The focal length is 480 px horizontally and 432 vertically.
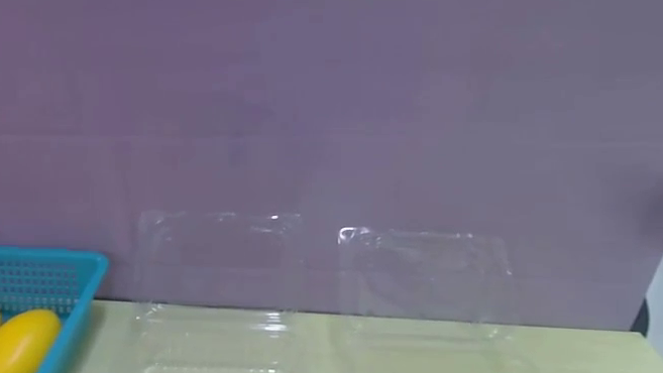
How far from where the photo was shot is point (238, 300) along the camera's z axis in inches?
23.29

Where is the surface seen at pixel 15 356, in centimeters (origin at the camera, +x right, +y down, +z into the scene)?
(-33.5, 20.1, 45.4)

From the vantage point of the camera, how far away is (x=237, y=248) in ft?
1.976

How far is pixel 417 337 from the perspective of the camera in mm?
599

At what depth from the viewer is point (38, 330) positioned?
19.36 inches

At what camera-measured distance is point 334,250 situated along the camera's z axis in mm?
609

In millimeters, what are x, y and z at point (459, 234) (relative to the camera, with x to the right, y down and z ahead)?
(155, 68, 635)

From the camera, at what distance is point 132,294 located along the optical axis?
0.606 metres

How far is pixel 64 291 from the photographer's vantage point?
0.569 meters

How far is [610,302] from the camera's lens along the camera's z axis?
68.2 cm

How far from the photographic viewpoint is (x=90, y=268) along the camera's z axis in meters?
0.560

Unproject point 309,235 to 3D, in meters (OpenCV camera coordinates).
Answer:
(-0.029, 0.068, 0.613)
